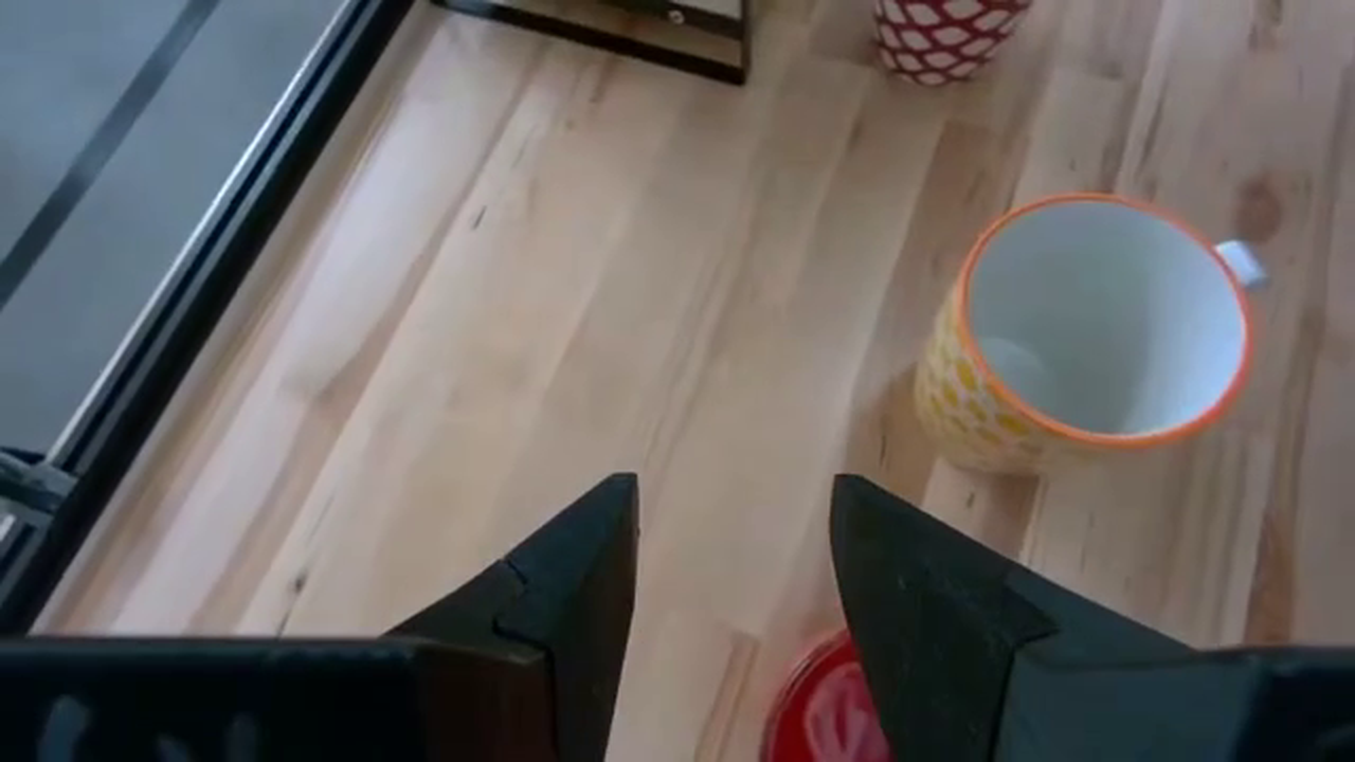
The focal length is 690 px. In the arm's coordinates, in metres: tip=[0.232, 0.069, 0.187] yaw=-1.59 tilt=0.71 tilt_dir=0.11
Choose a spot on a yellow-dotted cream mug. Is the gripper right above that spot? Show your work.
Yellow-dotted cream mug: at (1089, 348)
Going straight down, the gripper lands at: (756, 591)
Offset right in the image: about 0.137 m
Offset up in the image: about 0.090 m
Image right, in the arm's axes = (cos(yaw), sin(yaw)) = (cos(-1.59), sin(-1.59)) = (-0.019, -1.000)
Image up, in the arm's axes = (-sin(yaw), cos(yaw)) = (1.000, -0.019)
Move = offset right * image right + offset up * image up = 0.137 * (-0.019, -1.000) + 0.090 * (1.000, -0.019) = (0.087, -0.139) m
Target = tip + move = (0.232, 0.069) + (0.087, -0.139) = (0.319, -0.070) m
Length of the move = sqrt(0.087^2 + (-0.139)^2) = 0.164 m
Lined up (within 0.02 m)? 0.164 >= 0.02, so no
